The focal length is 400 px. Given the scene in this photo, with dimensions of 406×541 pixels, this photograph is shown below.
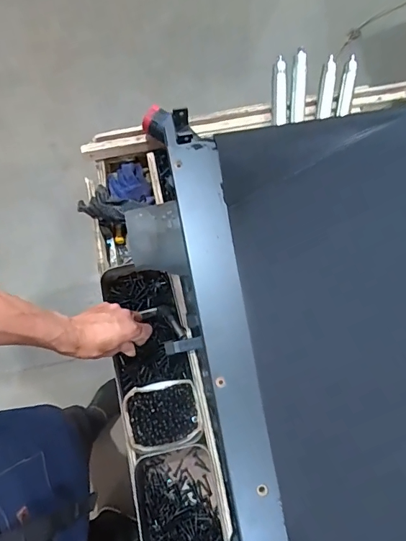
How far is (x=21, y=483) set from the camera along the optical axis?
0.444m

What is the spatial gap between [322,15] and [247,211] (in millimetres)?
1463

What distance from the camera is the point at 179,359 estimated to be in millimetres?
705

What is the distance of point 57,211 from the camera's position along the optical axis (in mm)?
1673

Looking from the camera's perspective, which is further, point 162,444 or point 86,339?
point 162,444

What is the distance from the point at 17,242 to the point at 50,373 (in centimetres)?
66.8

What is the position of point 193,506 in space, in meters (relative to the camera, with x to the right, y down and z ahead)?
(-0.016, 0.401, 0.684)

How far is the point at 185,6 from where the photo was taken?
148.6cm

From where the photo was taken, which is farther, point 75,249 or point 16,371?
point 75,249

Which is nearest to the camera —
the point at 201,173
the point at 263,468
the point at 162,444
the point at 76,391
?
the point at 263,468

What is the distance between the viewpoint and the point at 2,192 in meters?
1.621

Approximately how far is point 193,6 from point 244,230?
132.8cm

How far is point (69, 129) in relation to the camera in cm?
157.7

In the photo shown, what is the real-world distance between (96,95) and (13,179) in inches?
18.62

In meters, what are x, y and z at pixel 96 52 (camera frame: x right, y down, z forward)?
(-0.407, -0.838, 1.547)

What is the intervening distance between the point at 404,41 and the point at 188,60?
890 mm

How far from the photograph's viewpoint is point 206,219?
46.5cm

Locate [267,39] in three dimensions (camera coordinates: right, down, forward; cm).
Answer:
(25.9, -92.7, 161.9)

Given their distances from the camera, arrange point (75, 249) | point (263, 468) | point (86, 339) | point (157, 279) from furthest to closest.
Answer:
point (75, 249) → point (157, 279) → point (86, 339) → point (263, 468)

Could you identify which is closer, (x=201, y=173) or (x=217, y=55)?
(x=201, y=173)

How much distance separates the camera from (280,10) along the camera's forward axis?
1.557 metres

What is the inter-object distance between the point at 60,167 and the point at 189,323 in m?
1.179

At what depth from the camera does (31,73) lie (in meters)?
1.533
